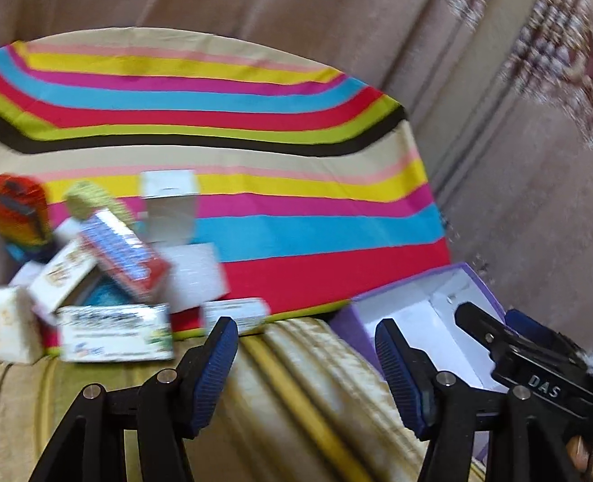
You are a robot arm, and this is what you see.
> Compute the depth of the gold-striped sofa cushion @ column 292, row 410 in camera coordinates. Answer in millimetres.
roughly 143 mm
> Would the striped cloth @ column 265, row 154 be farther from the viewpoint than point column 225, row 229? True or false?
true
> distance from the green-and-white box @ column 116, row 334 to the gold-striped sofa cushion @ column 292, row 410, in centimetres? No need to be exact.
roughly 11 cm
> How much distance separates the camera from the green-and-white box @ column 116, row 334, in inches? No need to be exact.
roughly 5 in
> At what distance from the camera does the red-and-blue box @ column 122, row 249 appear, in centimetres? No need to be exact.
roughly 13 cm
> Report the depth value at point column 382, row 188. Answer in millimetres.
roughly 500 mm
